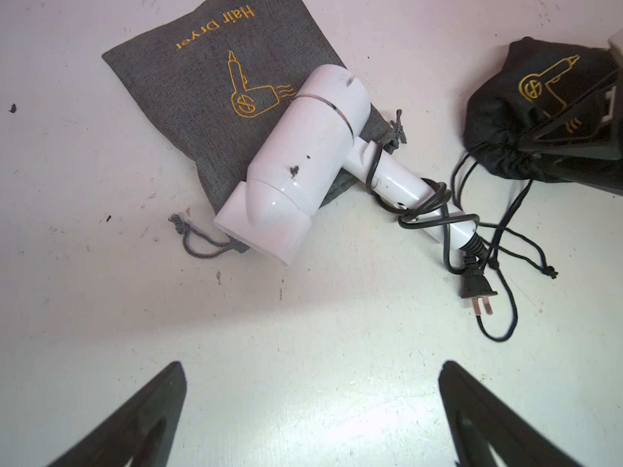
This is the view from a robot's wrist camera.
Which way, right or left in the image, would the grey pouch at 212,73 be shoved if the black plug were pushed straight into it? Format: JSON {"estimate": "left"}
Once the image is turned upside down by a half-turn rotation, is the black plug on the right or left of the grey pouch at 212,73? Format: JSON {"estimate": "left"}
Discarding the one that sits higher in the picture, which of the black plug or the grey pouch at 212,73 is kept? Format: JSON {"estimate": "the black plug"}
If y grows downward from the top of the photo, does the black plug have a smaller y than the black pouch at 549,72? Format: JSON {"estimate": "no"}
